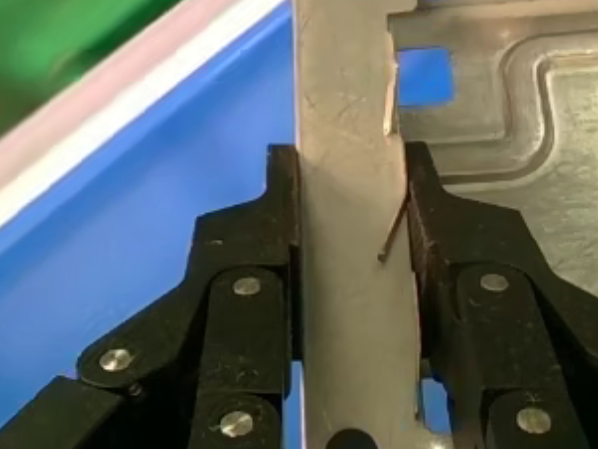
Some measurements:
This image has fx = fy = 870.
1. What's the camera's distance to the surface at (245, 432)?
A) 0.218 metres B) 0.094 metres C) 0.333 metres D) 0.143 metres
B) 0.094 metres
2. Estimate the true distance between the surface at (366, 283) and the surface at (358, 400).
0.020 metres
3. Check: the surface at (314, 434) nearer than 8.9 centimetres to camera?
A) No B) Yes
A) No
